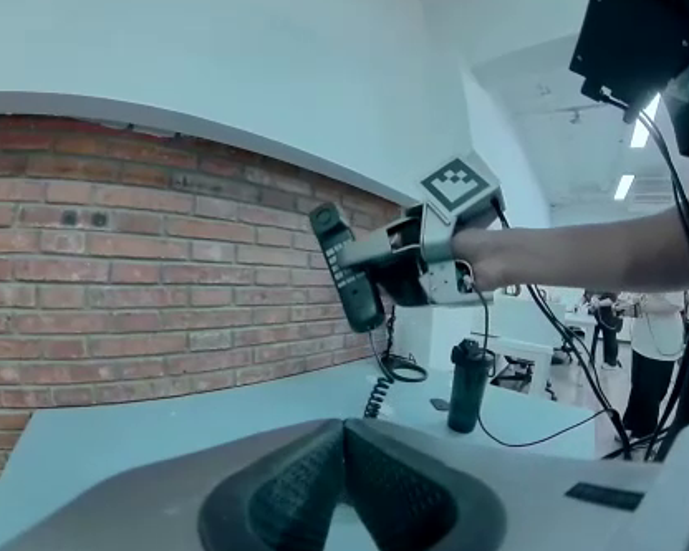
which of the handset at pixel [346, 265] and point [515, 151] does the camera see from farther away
point [515, 151]

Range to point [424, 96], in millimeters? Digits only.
987

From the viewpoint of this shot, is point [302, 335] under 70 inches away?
yes

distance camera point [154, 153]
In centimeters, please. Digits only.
49.1

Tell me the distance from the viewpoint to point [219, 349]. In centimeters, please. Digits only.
60.9

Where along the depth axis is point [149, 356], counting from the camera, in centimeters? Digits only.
49.4

